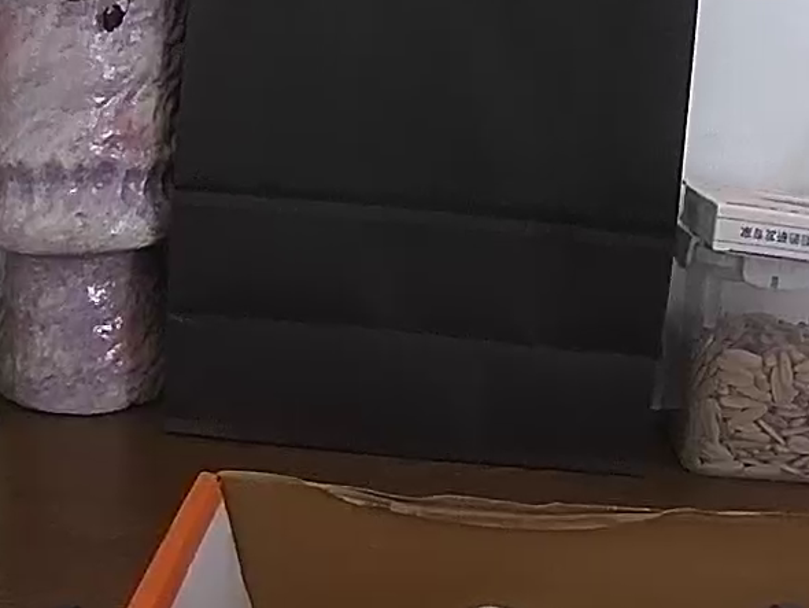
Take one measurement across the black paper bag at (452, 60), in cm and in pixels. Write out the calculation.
Actual size: about 24.8 cm
Edges: (187, 36), (688, 83)
Apparent size = sqrt((688 - 187)^2 + (83 - 36)^2) = 503 px
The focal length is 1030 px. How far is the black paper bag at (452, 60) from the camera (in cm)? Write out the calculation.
Distance = focal length * actual size / apparent size = 1030 * 24.8 / 503 = 50.8 cm
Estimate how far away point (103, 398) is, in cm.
54.7
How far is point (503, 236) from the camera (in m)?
0.503
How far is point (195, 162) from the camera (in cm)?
50.3
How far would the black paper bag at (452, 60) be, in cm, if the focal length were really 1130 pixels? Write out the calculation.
Distance = focal length * actual size / apparent size = 1130 * 24.8 / 503 = 55.7 cm
